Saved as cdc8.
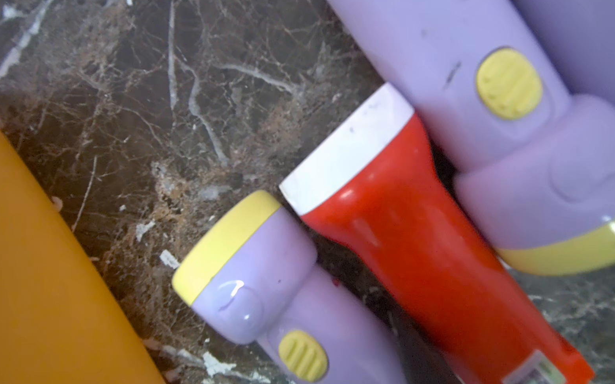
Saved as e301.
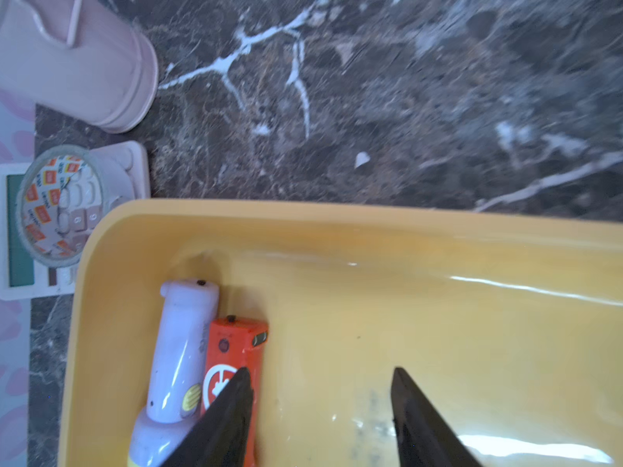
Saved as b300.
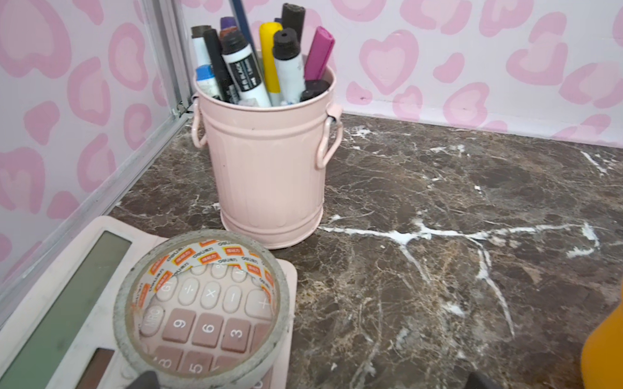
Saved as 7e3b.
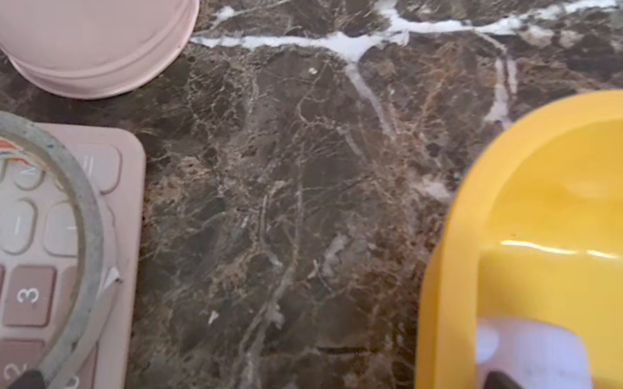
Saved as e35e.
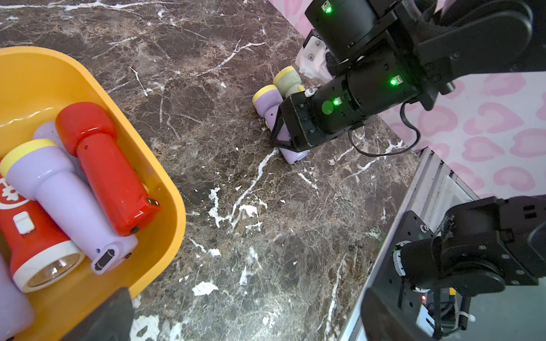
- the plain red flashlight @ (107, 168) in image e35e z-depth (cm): 18
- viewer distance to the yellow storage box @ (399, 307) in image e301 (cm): 16
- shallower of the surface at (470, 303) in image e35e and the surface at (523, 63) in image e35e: surface at (523, 63) in image e35e
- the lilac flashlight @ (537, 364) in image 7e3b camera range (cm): 14
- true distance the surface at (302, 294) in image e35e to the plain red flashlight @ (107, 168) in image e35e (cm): 26
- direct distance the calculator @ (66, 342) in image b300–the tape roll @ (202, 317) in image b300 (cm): 7
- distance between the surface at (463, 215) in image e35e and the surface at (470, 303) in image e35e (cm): 19
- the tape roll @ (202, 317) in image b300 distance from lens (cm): 19
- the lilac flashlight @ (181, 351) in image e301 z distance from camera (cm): 18
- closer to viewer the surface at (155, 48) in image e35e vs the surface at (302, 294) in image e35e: surface at (302, 294) in image e35e
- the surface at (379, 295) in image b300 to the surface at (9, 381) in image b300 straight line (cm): 21
